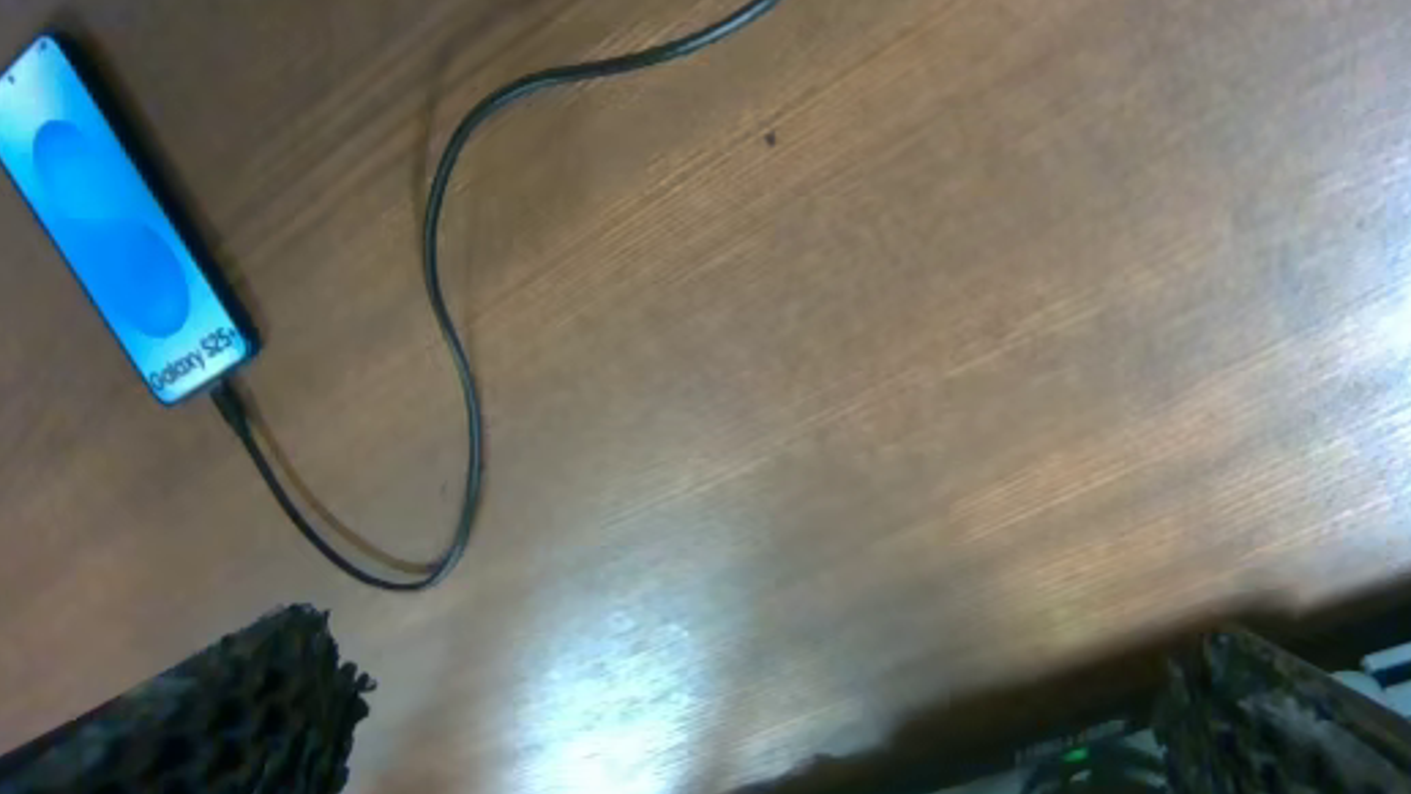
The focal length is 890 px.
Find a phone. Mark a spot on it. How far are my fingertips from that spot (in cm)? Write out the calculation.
Where the fingertips would meet: pixel (765, 660), depth ~ 9.5 cm
Phone: pixel (165, 301), depth ~ 39.9 cm
Ahead = object depth - fingertip depth = 39.9 - 9.5 = 30.4 cm
Right of the fingertips ~ -27.3 cm
Down from the fingertips ~ -5.0 cm
Total distance = sqrt(ahead**2 + right**2 + down**2) = sqrt(30.4**2 + (-27.3)**2 + (-5.0)**2) = 41.2 cm
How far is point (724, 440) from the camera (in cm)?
34.7
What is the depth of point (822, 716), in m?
0.37
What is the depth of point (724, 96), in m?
0.31
